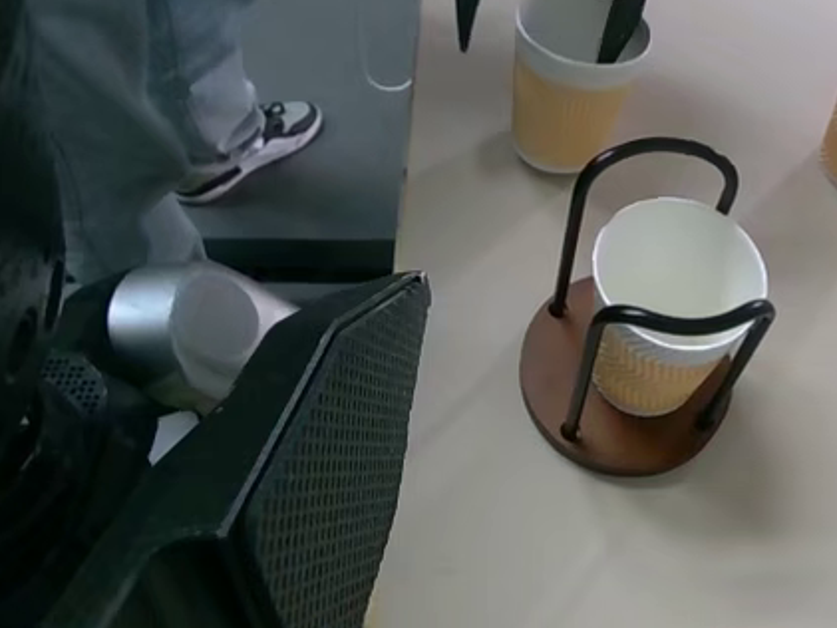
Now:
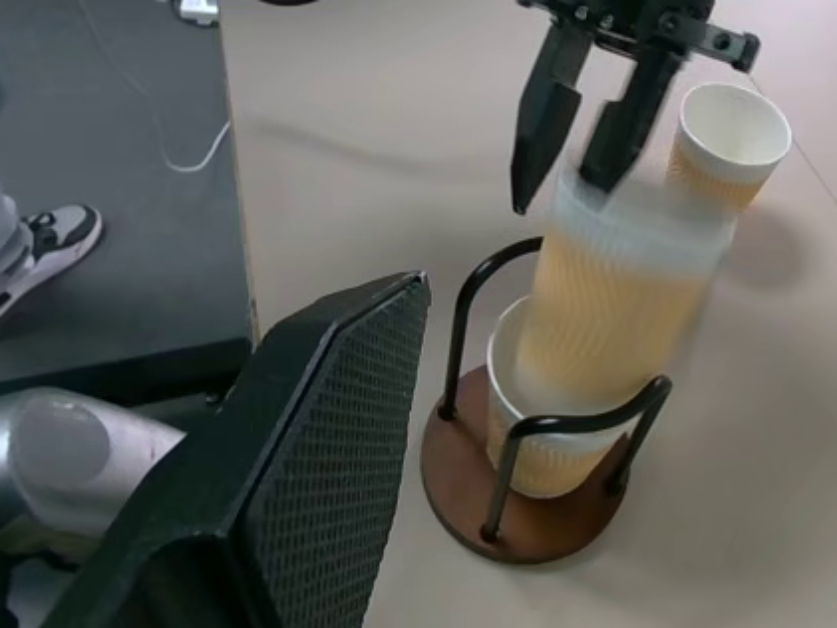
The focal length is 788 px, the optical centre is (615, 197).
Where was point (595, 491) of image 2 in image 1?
[686, 422]
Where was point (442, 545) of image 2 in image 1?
[524, 434]
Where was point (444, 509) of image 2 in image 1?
[533, 400]
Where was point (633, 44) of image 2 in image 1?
moved
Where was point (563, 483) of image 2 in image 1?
[654, 403]
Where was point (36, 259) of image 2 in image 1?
[265, 141]
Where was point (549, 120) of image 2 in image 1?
moved
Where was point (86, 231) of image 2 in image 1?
[307, 125]
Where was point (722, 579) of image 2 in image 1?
[804, 541]
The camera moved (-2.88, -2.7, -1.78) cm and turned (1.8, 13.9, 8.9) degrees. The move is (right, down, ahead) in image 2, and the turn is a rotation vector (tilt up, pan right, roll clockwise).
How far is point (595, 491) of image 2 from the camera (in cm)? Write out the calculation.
In image 1: (686, 422)
Lens distortion: small
Corrected for the turn = (686, 422) rotated by (-1.8, -13.9, -8.9) degrees = (531, 451)
Parallax in x = 531 - 595 = -64 px
Pixels from centre = 531 - 615 = -84 px
Depth = (focal length * move right - pixels from centre * move ahead) / parallax = (788 * (-2.88) - (-84) * (-1.78)) / (-64) = (-2269.44 - 149.52) / (-64) = -2418.96 / (-64) = 37.8 cm
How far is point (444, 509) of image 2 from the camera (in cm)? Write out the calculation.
In image 1: (533, 400)
Lens distortion: small
Corrected for the turn = (533, 400) rotated by (-1.8, -13.9, -8.9) degrees = (367, 464)
Parallax in x = 367 - 444 = -77 px
Pixels from centre = 367 - 615 = -248 px
Depth = (focal length * move right - pixels from centre * move ahead) / parallax = (788 * (-2.88) - (-248) * (-1.78)) / (-77) = (-2269.44 - 441.44) / (-77) = -2710.88 / (-77) = 35.2 cm
